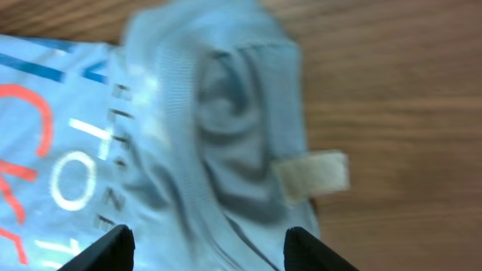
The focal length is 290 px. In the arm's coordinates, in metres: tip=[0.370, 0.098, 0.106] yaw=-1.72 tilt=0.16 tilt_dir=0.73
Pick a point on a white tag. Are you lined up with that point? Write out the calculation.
White tag: pixel (313, 173)
Spot straight below the gripper: (226, 141)
Offset right in the image ≈ 0.062 m
Offset up in the image ≈ -0.026 m
Image right, in the arm's axes = (cos(yaw), sin(yaw)) = (cos(-1.72), sin(-1.72)) = (-0.149, -0.989)
Image up, in the arm's axes = (-sin(yaw), cos(yaw)) = (0.989, -0.149)
Move = offset right × image right + offset up × image up = 0.062 × (-0.149, -0.989) + (-0.026) × (0.989, -0.149) = (-0.035, -0.057) m
Target = tip + move = (0.370, 0.098) + (-0.035, -0.057) = (0.335, 0.041) m
Length of the move = √((-0.035)² + (-0.057)²) = 0.067 m
Lined up (within 0.02 m)? 0.067 ≥ 0.02, so no
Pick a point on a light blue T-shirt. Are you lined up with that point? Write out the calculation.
Light blue T-shirt: pixel (131, 134)
Spot straight below the gripper: (226, 141)
Offset right in the image ≈ -0.063 m
Offset up in the image ≈ 0.003 m
Image right, in the arm's axes = (cos(yaw), sin(yaw)) = (cos(-1.72), sin(-1.72)) = (-0.149, -0.989)
Image up, in the arm's axes = (-sin(yaw), cos(yaw)) = (0.989, -0.149)
Move = offset right × image right + offset up × image up = -0.063 × (-0.149, -0.989) + 0.003 × (0.989, -0.149) = (0.012, 0.062) m
Target = tip + move = (0.370, 0.098) + (0.012, 0.062) = (0.382, 0.160) m
Length of the move = √(0.012² + 0.062²) = 0.063 m
Lined up (within 0.02 m)? 0.063 ≥ 0.02, so no
